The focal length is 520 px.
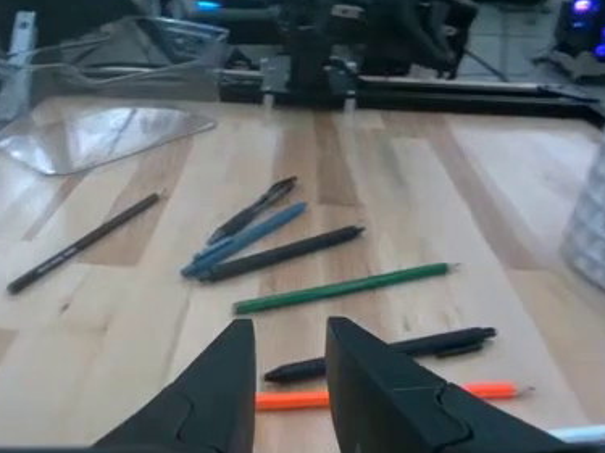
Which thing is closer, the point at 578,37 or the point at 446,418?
the point at 446,418

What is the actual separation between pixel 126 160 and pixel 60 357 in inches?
11.47

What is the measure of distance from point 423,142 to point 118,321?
1.429 feet

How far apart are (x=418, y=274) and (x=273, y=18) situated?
0.773 m

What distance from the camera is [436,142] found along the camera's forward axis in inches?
24.98

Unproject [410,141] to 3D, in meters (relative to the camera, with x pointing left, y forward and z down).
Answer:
(-0.124, 0.634, -0.099)

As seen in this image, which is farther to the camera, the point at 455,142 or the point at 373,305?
the point at 455,142

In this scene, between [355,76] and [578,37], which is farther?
[578,37]

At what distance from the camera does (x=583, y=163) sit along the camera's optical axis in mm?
608

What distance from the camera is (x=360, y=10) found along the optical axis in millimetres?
523

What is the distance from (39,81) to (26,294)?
22.1cm

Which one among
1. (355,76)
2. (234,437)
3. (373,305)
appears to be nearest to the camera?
(234,437)

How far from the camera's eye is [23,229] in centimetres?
39.4

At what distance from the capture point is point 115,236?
39.8cm

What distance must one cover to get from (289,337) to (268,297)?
0.035m

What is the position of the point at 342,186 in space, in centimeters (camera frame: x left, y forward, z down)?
(-3.7, 51.2, -3.8)

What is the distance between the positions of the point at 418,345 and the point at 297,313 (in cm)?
7.6

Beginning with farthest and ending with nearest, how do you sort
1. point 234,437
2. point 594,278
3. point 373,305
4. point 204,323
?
point 594,278, point 373,305, point 204,323, point 234,437

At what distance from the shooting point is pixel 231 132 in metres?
0.618

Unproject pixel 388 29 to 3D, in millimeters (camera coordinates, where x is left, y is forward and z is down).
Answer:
(-81, 525, -190)

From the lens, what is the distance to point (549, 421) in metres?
0.280

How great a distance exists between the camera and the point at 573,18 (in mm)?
4812

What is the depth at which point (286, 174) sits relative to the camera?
0.525 meters
